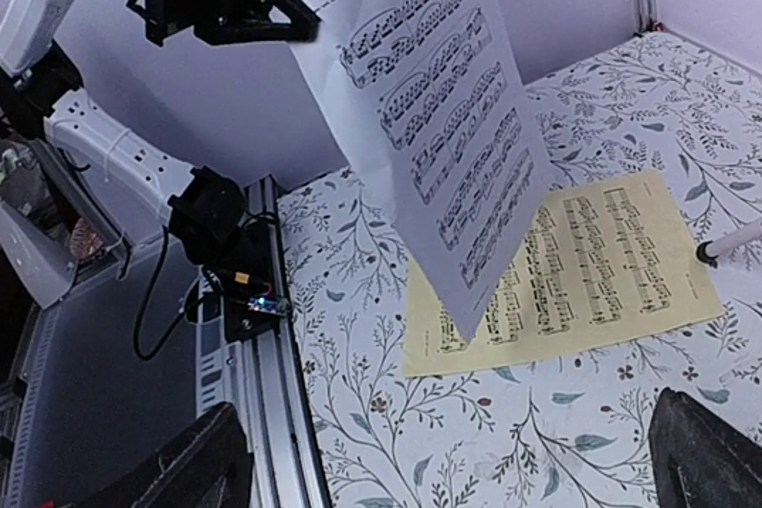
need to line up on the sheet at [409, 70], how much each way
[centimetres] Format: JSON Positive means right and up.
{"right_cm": -2.3, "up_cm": 2.5}
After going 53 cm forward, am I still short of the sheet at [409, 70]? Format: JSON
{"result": false}
